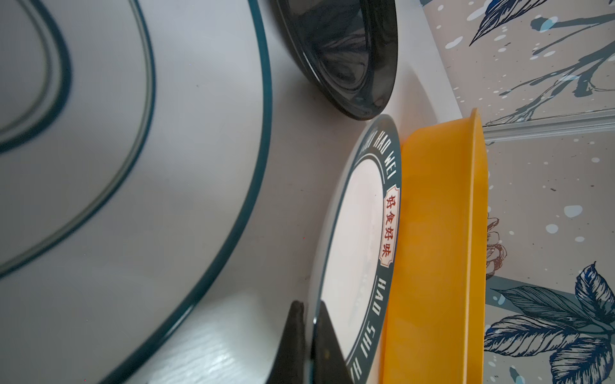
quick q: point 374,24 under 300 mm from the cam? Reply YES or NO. YES
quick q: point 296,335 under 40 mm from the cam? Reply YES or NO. NO
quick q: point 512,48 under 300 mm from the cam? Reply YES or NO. NO
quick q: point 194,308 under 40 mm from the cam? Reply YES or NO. NO
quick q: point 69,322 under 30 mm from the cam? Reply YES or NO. NO
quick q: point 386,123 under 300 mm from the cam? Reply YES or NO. YES
